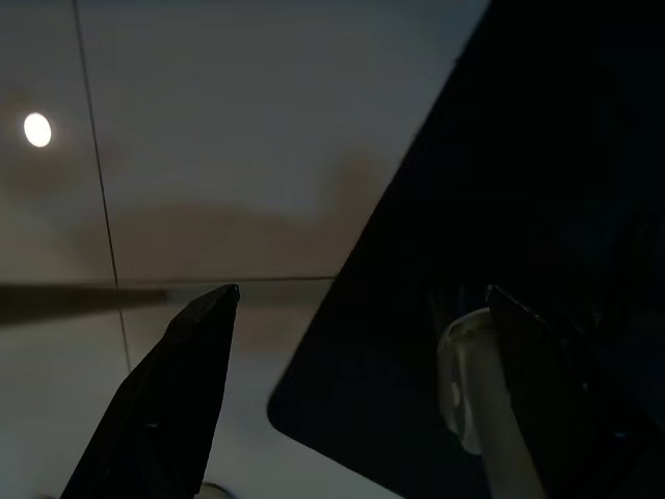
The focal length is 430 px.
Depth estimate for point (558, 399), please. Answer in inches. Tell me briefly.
The depth of point (558, 399) is 3.0 inches.
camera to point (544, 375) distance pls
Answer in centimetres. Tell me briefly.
In this image, the depth of point (544, 375) is roughly 8.1 centimetres.
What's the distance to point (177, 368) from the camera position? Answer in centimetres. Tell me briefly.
Along the camera's viewing axis, point (177, 368) is 7.3 centimetres out.
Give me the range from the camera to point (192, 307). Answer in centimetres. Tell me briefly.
Point (192, 307) lies at roughly 9.6 centimetres from the camera.
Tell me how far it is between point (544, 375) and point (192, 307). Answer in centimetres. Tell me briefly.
The direct distance between point (544, 375) and point (192, 307) works out to 7.5 centimetres.
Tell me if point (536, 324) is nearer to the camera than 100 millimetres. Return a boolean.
true
